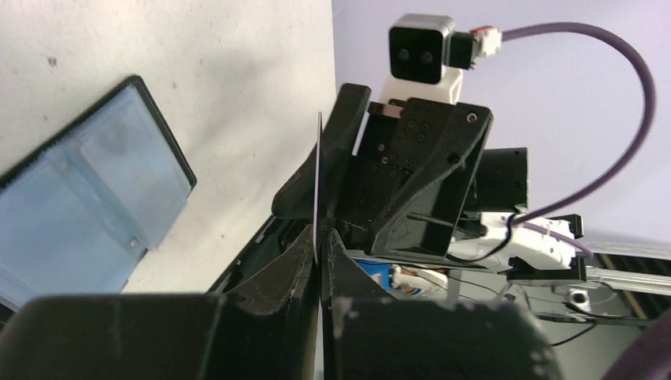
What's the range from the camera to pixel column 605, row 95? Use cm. Its depth is about 64.3 centimetres.
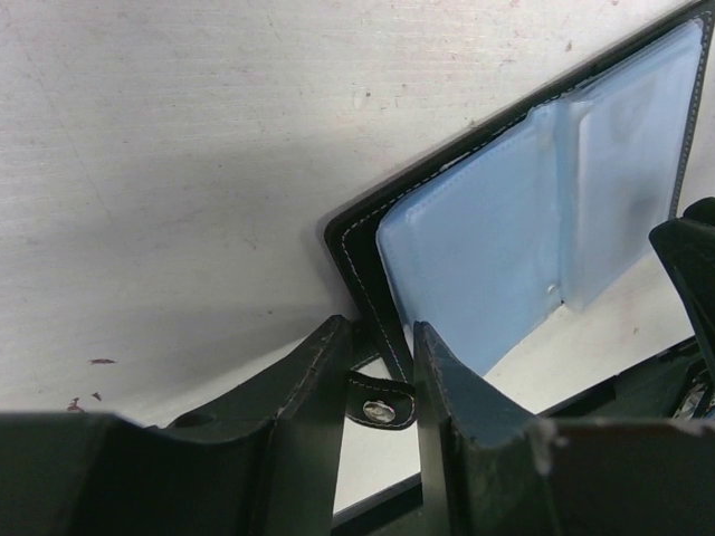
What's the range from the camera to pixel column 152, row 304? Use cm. Its depth is about 12.5 centimetres.
